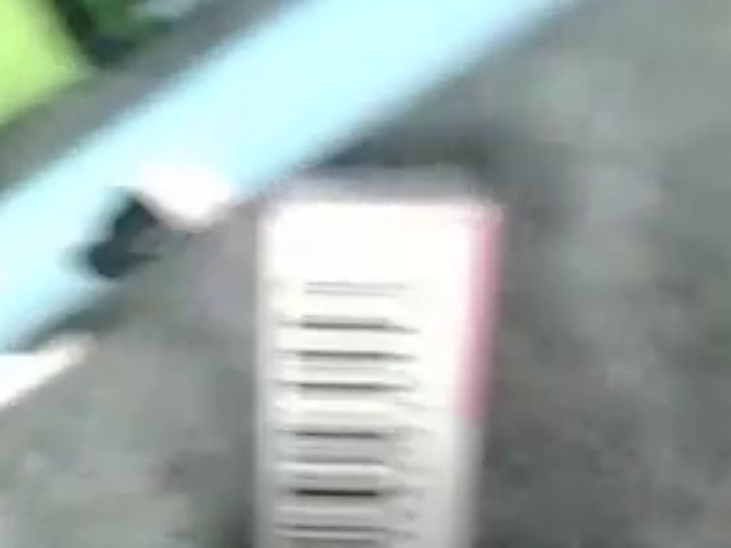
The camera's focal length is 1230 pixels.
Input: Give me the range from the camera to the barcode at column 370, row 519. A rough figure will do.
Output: Roughly 99 mm.
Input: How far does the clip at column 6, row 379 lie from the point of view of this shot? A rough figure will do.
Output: 104 mm, roughly.
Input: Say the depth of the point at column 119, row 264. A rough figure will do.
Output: 98 mm, roughly.
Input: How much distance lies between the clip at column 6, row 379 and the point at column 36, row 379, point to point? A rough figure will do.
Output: That's roughly 6 mm.
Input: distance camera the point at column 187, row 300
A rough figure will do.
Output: The point at column 187, row 300 sits about 108 mm away.
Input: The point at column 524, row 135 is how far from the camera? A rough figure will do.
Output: Its depth is about 105 mm.
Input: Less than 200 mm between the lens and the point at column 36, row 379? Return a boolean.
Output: true
